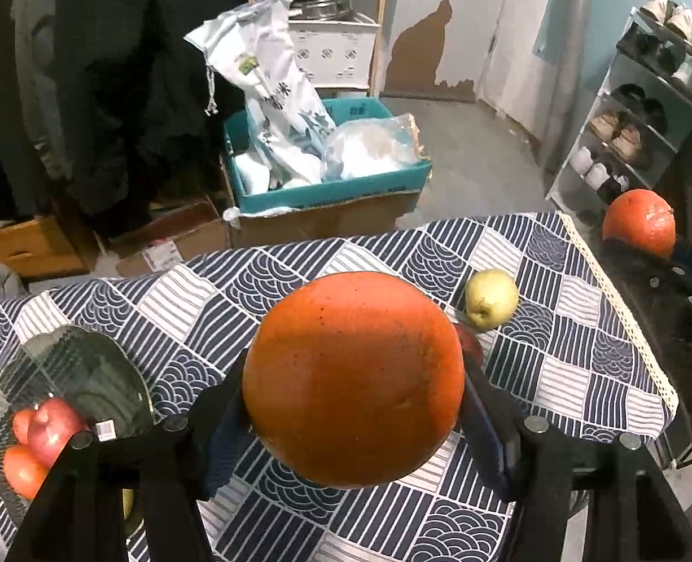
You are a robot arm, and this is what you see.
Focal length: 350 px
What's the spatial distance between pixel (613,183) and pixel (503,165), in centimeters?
54.1 cm
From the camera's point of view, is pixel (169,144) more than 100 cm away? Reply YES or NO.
NO
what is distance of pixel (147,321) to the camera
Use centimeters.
33.3 cm
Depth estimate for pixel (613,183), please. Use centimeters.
89.1 cm
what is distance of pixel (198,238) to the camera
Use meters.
0.715 m
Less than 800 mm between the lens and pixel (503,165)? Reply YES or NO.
NO
